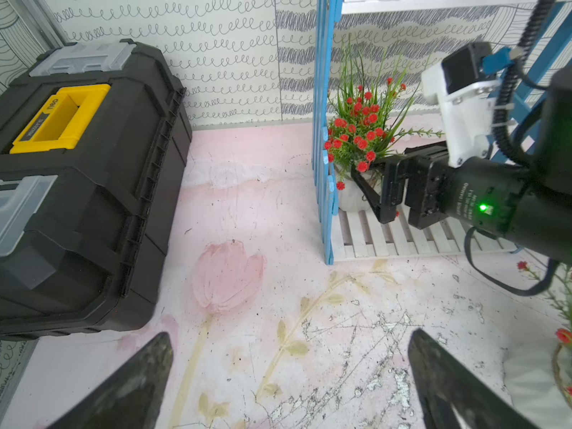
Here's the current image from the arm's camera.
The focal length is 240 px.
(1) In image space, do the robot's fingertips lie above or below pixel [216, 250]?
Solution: In the shot, the robot's fingertips are below pixel [216, 250].
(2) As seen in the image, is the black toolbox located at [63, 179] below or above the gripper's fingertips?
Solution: The black toolbox located at [63, 179] appears above the gripper's fingertips in the image.
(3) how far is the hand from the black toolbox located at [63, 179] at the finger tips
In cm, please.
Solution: 26.6 centimeters from the fingertips.
